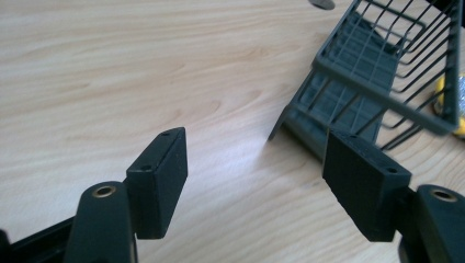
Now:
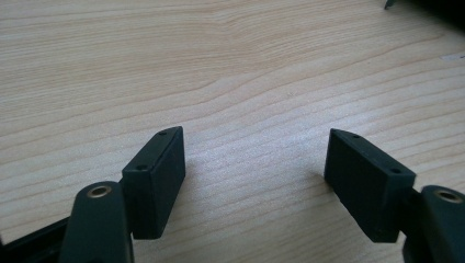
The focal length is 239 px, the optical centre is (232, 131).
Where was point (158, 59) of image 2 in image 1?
hidden
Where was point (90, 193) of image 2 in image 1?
on the gripper
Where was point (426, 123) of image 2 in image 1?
[287, 246]
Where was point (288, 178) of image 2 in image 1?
out of view
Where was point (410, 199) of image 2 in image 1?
on the gripper
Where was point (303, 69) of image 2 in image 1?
[204, 208]
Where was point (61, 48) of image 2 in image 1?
out of view
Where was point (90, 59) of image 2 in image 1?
[20, 219]
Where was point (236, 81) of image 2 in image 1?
hidden
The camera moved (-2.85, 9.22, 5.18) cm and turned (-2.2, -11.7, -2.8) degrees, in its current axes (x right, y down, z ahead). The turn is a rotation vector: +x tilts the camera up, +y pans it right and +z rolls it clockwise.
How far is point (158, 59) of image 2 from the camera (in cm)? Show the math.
Same point in image 1: hidden, so can't triangulate
Estimated depth ≈ 14.5 cm
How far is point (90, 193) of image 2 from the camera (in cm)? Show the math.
Same point in image 1: it moves with the camera, so can't triangulate
Estimated depth ≈ 6.3 cm
